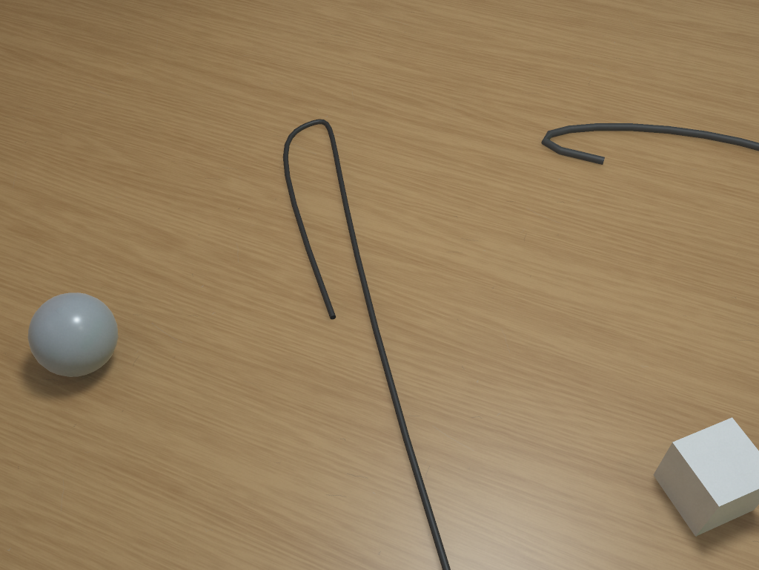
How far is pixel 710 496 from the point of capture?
0.32 m

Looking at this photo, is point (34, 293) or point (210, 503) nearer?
point (210, 503)

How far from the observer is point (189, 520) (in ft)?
1.15

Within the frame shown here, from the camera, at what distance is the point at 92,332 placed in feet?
1.24

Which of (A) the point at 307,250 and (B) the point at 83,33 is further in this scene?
(B) the point at 83,33

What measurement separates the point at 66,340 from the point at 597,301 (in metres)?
0.28

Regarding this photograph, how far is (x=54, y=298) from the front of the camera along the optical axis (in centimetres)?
38.3

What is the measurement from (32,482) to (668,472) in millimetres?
293

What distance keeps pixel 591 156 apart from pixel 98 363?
321 mm

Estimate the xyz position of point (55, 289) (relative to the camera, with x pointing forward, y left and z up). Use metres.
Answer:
(0.439, 0.183, -0.002)

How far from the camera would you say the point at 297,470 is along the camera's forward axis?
36.7 centimetres

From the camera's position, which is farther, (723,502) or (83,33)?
(83,33)

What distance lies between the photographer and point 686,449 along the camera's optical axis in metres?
0.34

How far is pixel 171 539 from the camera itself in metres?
0.35

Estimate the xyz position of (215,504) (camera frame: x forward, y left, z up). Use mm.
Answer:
(357, 75, -100)

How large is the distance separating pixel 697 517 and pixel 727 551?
0.02 m

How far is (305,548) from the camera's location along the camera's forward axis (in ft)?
1.13

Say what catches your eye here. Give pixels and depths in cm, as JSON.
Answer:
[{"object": "cube", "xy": [711, 476], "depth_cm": 32.9}]
